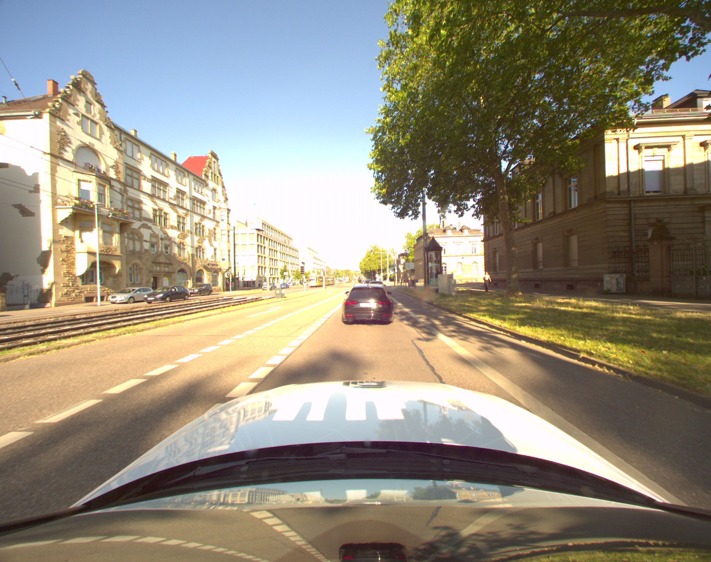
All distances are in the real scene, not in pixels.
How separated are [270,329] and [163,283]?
35.1 m

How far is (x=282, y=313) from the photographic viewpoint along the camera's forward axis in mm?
12674

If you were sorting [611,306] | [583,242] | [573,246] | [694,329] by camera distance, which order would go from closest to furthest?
[694,329]
[611,306]
[583,242]
[573,246]

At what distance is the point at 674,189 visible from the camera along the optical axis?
1522 cm

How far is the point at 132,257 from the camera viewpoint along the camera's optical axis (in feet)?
98.8

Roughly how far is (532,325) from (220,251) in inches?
2007

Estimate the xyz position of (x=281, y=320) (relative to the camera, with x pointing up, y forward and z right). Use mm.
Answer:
(-1581, 10355, -3089)

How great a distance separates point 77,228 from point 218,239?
24.0 m

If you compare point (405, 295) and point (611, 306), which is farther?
point (405, 295)

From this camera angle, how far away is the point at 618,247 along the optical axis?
592 inches

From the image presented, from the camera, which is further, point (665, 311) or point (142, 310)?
point (142, 310)

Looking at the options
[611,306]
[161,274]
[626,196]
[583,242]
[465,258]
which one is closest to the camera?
[611,306]

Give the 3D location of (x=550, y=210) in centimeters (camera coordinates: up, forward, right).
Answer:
(506, 1985, 1422)

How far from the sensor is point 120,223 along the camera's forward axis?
2708cm

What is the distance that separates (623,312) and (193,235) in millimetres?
47643

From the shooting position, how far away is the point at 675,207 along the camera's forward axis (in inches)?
594

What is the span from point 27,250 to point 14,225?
7.63 feet

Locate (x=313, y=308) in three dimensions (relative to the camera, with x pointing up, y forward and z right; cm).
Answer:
(-160, 1466, -256)

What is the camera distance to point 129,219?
29898 millimetres

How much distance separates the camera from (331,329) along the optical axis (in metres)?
8.43

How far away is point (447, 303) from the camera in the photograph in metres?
14.9

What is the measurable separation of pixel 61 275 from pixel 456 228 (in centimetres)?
6233
